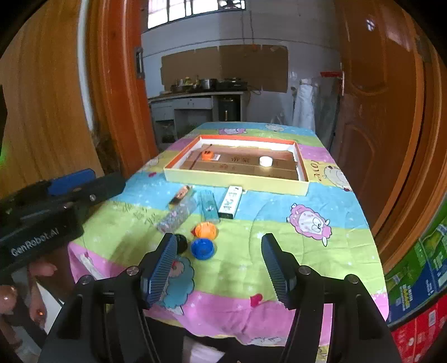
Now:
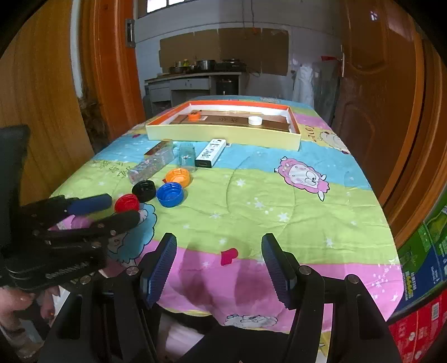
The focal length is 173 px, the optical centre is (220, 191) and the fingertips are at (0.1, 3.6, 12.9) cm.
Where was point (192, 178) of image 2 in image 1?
[218, 231]
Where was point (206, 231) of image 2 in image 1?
[236, 280]
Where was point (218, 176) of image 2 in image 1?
[240, 228]
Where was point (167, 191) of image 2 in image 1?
[199, 247]
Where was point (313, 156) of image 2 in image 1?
[318, 200]
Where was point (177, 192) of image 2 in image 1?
[209, 247]
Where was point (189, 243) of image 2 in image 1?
[225, 291]
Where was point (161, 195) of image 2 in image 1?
[194, 249]
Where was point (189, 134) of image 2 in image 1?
[207, 180]
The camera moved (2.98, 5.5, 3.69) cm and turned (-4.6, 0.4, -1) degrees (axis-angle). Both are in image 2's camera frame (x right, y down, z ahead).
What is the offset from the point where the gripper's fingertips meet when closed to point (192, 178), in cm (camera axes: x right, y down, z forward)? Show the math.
In image 1: (218, 231)
Lens distortion: small
Without the rotation = (218, 231) rotated by (4.6, -0.4, 1) degrees = (216, 217)
Shift in y = 217 - 178 = 39 px
Pixels from centre = 217 - 191 = 26 px
Depth = (focal length * move down - pixels from centre * move ahead) / shift = (173 * 5.5 - 26 * 3.69) / 39 = (951.5 - 95.94) / 39 = 855.56 / 39 = 21.9 cm
Right of the camera = (x - centre x) * depth / focal length = (192 - 220) * 21.9 / 173 = -3.5 cm
Down from the camera = (y - centre y) * depth / focal length = (178 - 191) * 21.9 / 173 = -1.6 cm
From the fingertips = (right, down, depth) - fingertips = (-3.5, -1.6, 21.9) - (0.1, 3.6, 12.9) = (-3.6, -5.2, 9.0) cm
Is that point where the fingertips would close? no
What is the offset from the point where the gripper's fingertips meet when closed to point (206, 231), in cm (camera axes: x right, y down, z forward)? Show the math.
In image 1: (236, 280)
Lens distortion: too large to triangulate
Depth by eye ≈ 15.7 cm
Right of the camera = (x - centre x) * depth / focal length = (206 - 220) * 15.7 / 173 = -1.3 cm
Down from the camera = (y - centre y) * depth / focal length = (231 - 191) * 15.7 / 173 = 3.6 cm
From the fingertips = (right, down, depth) - fingertips = (-1.3, 3.6, 15.7) - (0.1, 3.6, 12.9) = (-1.4, 0.0, 2.8) cm
Is that point where the fingertips would close? no
